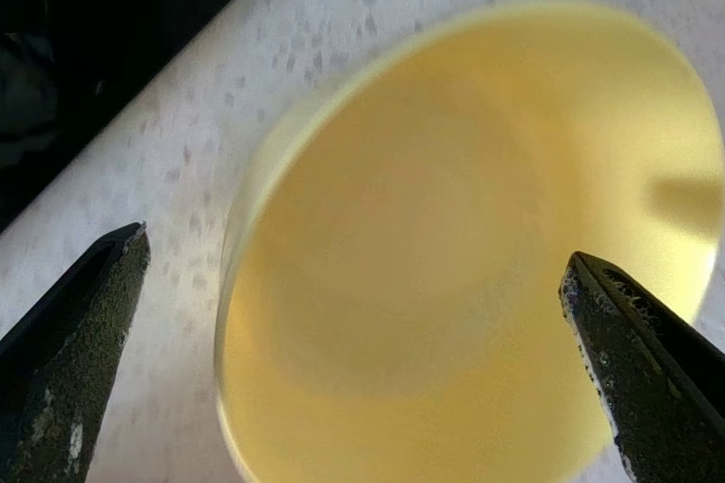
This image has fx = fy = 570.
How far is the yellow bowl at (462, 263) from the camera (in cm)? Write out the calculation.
Real span: about 12.3 cm
Edge pixels: (356, 75), (580, 470)
Span in pixels = sqrt((580 - 356)^2 + (470 - 75)^2) = 454 px
Depth = focal length * real span / span in pixels = 570 * 12.3 / 454 = 15.4 cm
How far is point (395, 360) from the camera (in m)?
0.17
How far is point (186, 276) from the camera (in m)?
0.15
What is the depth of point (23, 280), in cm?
13.2
